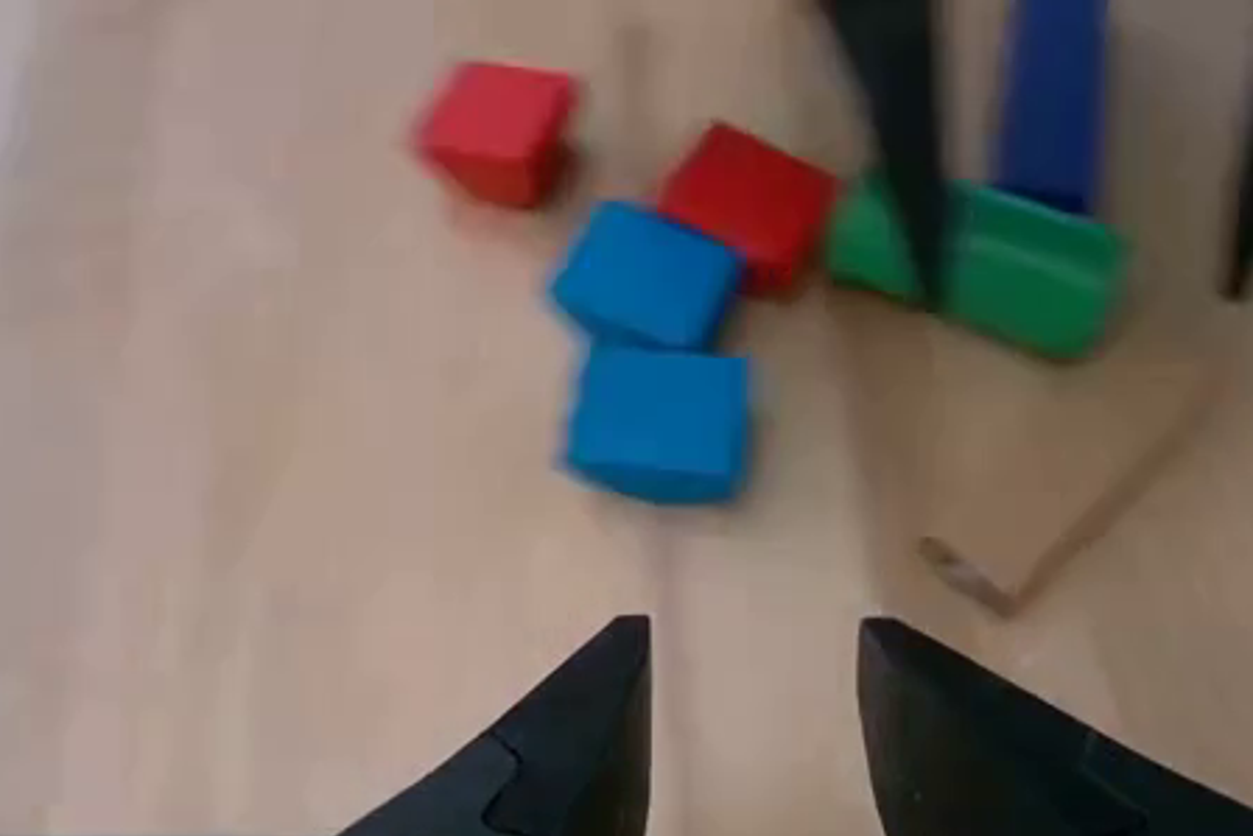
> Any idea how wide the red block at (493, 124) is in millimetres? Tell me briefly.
The red block at (493, 124) measures 37 millimetres across.
